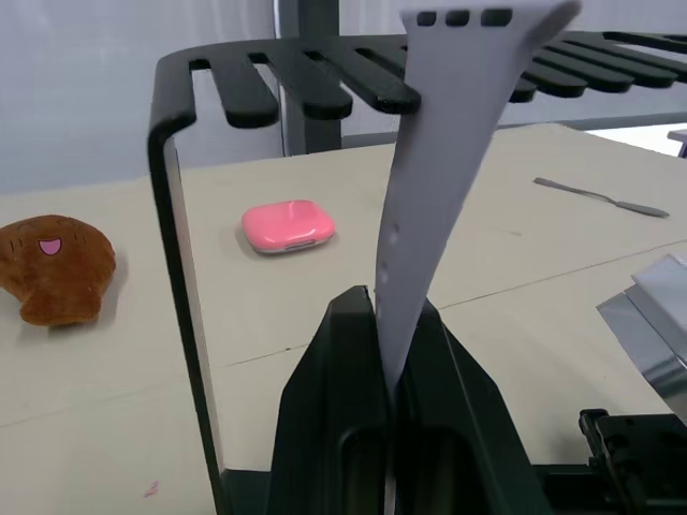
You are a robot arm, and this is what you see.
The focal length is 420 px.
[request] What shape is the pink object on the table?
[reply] It is a rounded oblong, like a smooth pebble.
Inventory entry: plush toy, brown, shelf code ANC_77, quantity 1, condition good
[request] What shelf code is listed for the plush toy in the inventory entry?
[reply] The shelf code listed is ANC_77.
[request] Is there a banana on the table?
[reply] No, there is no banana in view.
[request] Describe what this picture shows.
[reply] A black gripper holds a pale, flat tool with slots near its wide end, above a light tabletop with a brown plush toy, a pink case, a thin metal utensil and a silvery object, while a black slotted frame stands around the tool.
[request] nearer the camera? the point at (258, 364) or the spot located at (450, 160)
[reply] spot located at (450, 160)
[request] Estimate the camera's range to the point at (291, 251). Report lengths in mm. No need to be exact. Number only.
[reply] 383
